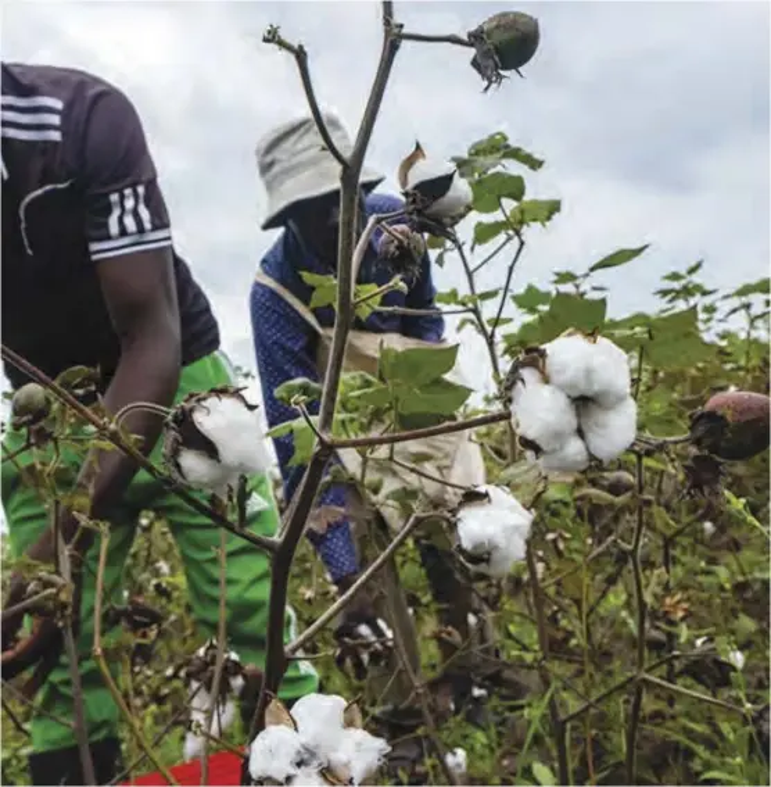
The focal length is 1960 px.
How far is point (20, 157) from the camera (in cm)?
314.9
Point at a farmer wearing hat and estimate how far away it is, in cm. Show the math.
Position in the image: (309, 350)
Edge pixels: (301, 121), (401, 700)
Span in the image = √((401 − 301)² + (700 − 121)²) = 588 px
True span ≈ 115.5 cm
Depth = focal length × true span ÷ span in the image = 1960 × 115.5 ÷ 588 = 385.0 cm
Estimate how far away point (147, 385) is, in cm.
312.2
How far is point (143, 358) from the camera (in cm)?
315.3
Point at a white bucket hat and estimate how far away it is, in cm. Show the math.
Position in the image: (302, 164)
Edge pixels: (265, 188), (348, 136)
Span in the image = √((348 − 265)² + (188 − 136)²) = 98 px
True span ≈ 19.0 cm
Depth = focal length × true span ÷ span in the image = 1960 × 19.0 ÷ 98 = 380.0 cm
